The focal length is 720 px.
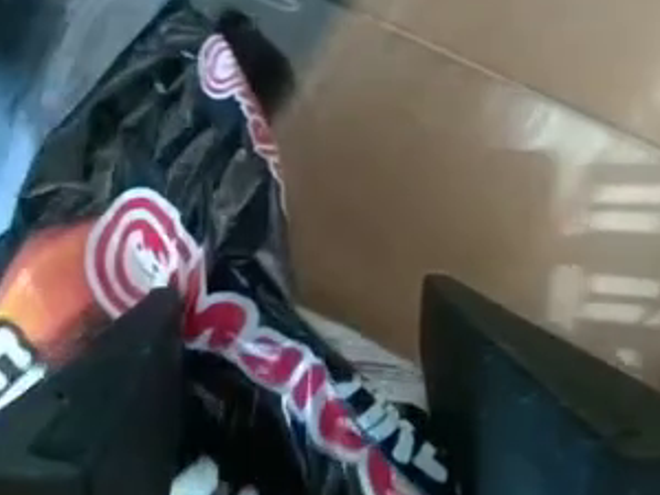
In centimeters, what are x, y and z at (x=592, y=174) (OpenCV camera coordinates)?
(4.4, -1.3, 12.9)

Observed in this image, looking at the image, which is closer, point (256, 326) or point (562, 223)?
point (256, 326)

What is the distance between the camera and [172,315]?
0.092m

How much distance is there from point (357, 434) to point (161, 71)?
63 mm

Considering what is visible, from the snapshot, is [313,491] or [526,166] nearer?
[313,491]

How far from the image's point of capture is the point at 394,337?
138 millimetres

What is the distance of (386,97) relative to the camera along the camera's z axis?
12.9 cm

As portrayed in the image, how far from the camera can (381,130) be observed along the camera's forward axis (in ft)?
0.427

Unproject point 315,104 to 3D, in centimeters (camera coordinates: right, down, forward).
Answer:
(-0.3, -2.6, 13.2)

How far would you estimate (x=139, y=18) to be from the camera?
0.459ft

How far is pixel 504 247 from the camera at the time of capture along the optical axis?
132 millimetres

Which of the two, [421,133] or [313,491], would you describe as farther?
[421,133]

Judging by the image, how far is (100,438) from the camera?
61 mm

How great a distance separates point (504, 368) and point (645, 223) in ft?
0.202

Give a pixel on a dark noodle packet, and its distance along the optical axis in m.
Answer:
(254, 423), 0.092 m

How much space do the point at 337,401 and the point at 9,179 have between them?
3.91 inches

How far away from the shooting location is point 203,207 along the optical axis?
100mm

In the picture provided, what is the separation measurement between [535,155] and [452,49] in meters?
0.023
